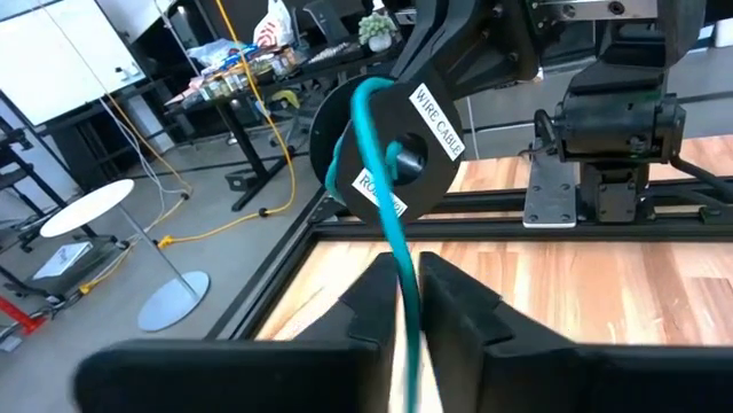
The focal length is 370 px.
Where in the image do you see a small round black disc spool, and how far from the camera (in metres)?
(389, 145), 0.165 metres

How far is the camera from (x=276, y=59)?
1.92 meters

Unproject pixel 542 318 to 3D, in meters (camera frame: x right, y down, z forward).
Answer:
(0.152, 0.095, 0.325)

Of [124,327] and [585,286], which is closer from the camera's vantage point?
[585,286]

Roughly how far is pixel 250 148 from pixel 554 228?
272.6 cm

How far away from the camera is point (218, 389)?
0.118 ft

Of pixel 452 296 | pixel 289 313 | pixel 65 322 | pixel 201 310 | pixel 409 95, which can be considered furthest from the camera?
pixel 65 322

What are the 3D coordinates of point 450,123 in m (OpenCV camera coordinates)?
(0.039, -0.042, 0.178)

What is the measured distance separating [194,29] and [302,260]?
389.4 cm

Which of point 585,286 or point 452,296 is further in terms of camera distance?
point 585,286

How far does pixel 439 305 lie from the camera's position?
0.275 feet

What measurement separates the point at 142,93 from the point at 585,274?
15.257 feet

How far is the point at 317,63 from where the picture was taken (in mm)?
1724

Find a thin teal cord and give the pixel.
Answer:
[384,196]

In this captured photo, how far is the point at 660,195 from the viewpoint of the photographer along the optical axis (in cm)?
36.2

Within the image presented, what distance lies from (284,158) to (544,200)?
9.602 feet

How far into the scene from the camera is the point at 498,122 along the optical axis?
7.920 feet

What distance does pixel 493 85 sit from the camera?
19.7 cm

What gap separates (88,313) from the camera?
2.18 m
